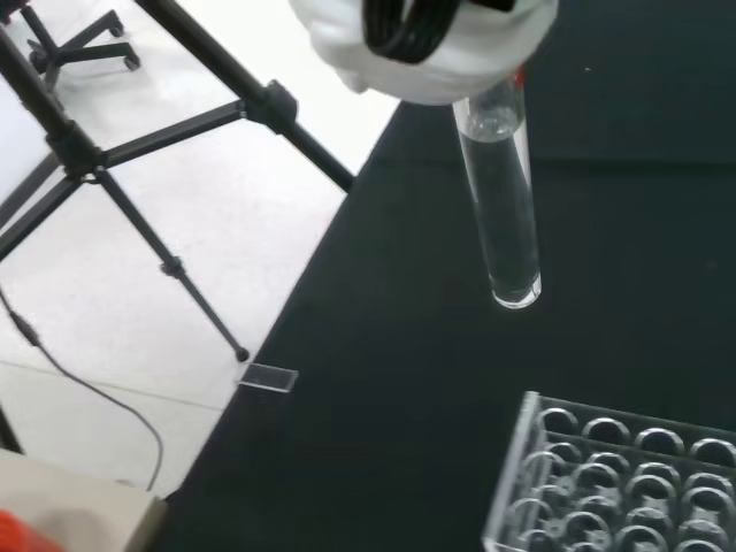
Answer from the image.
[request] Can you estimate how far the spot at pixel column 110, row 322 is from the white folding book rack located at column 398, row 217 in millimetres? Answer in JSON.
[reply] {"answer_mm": null}
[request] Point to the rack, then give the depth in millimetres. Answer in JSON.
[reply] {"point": [621, 489], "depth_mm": 374}
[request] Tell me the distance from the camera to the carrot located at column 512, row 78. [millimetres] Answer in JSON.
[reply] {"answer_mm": null}
